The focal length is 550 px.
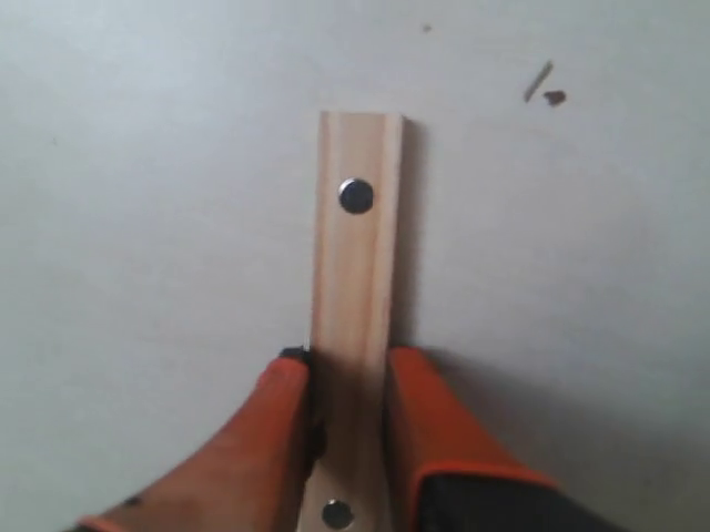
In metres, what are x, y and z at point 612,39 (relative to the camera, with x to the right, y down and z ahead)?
(0.049, -0.038, 0.104)

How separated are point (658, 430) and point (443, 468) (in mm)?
68

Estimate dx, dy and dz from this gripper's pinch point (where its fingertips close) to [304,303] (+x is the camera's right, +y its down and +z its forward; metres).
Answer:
(-0.010, -0.018, 0.002)

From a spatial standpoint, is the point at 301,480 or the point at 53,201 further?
the point at 53,201

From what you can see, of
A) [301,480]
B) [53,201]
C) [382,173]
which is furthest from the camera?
[53,201]

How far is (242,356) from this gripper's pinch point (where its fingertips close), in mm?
27

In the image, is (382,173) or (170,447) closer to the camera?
(382,173)

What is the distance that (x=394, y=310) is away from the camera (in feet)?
0.390

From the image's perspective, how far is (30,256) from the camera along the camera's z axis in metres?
0.130

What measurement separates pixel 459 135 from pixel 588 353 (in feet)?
0.172

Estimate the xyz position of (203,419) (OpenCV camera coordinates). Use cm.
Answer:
(-3.6, 4.2, 13.1)

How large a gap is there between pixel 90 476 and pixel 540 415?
111 millimetres

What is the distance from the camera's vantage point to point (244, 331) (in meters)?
0.126

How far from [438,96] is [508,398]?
0.065 meters

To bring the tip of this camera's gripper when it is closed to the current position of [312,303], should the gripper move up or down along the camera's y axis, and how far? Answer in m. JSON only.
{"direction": "up", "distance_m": 0.019}

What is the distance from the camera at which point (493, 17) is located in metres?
0.106

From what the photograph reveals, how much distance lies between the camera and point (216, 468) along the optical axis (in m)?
0.072

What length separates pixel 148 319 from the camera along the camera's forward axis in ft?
0.422

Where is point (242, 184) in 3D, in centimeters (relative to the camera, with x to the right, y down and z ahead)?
(-2.4, -1.3, 12.0)

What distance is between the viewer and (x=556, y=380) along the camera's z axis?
4.58 inches

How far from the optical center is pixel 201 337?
0.418 feet

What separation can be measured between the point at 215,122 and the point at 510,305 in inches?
2.91

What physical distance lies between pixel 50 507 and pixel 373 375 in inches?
4.03

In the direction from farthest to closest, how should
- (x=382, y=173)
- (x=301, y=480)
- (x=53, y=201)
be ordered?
(x=53, y=201) → (x=382, y=173) → (x=301, y=480)

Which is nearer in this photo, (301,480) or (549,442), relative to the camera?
(301,480)

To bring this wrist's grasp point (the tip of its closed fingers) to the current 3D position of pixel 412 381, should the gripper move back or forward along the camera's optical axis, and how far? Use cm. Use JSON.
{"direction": "back", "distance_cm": 2.3}

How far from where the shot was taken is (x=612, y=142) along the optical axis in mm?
107
